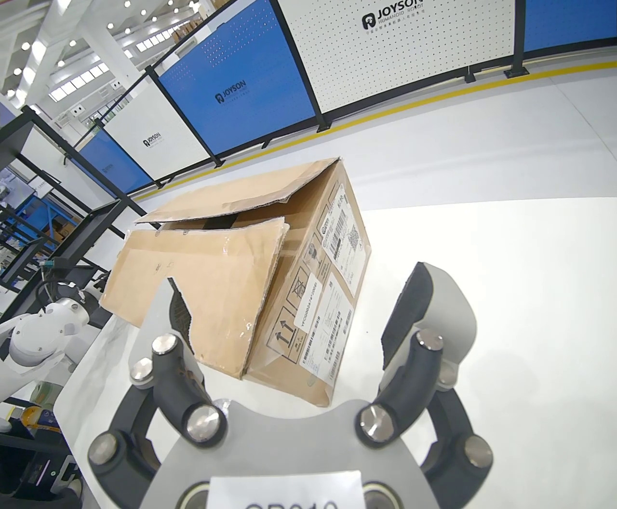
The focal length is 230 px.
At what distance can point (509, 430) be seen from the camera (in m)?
0.192

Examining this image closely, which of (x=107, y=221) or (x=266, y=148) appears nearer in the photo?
(x=107, y=221)

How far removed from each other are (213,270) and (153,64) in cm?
296.4

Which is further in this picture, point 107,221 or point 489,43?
point 489,43

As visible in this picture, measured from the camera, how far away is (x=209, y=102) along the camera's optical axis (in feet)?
7.521

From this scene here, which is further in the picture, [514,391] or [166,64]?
[166,64]

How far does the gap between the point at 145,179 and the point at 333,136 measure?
9.376 ft

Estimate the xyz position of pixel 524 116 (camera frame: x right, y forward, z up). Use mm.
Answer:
(1303, 1212, 852)

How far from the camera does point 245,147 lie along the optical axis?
8.773ft

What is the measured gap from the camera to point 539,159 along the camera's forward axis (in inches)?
40.60

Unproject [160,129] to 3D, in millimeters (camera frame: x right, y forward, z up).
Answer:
(-1647, 2667, 1572)

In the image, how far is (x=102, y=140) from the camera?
2872 mm

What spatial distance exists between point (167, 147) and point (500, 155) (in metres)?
3.339

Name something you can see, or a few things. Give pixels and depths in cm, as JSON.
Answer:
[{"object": "box", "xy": [270, 251], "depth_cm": 17.5}]

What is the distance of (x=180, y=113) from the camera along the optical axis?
2.465 meters

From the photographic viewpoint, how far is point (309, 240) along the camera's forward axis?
0.678ft

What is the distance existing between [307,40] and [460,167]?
1548mm

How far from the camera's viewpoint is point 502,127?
1.242 meters
